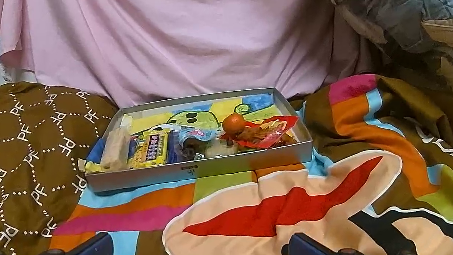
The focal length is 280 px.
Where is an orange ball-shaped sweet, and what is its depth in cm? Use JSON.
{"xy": [233, 123], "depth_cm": 43.9}
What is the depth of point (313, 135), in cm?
43.6
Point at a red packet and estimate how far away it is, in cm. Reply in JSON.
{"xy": [267, 132], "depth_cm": 41.4}
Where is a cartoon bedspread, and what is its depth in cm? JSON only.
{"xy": [292, 208], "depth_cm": 32.2}
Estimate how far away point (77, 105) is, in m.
0.51
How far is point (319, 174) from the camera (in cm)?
37.8
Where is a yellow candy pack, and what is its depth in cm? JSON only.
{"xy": [153, 149], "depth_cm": 43.1}
